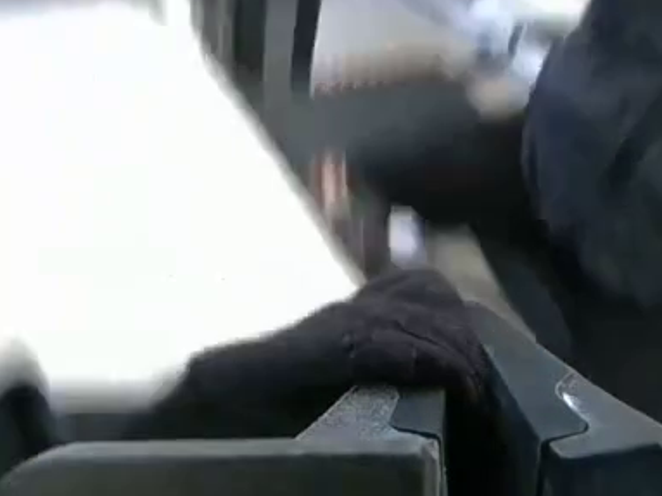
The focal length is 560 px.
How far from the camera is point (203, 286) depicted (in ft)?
1.495

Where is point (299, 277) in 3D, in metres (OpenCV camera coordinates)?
(-0.024, 0.024, 0.474)

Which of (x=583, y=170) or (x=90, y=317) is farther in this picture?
(x=583, y=170)

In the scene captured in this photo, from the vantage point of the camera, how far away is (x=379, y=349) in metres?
0.082

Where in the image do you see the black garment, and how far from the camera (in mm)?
(394, 330), 86 mm

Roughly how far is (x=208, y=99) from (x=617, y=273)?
0.561 m

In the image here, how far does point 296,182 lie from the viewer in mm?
539

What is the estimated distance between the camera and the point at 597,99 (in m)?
0.691

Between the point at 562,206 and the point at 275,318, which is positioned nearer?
the point at 275,318

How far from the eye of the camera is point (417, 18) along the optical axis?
95.02 inches

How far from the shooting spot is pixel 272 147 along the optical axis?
56.6cm

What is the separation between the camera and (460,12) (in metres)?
2.424

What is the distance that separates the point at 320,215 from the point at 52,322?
0.223 m

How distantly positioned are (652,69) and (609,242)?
226 millimetres

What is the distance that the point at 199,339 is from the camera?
426mm

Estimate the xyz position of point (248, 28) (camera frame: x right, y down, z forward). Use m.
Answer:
(-0.108, -0.291, 0.751)

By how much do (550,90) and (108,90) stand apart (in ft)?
1.875

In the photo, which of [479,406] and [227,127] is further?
[227,127]
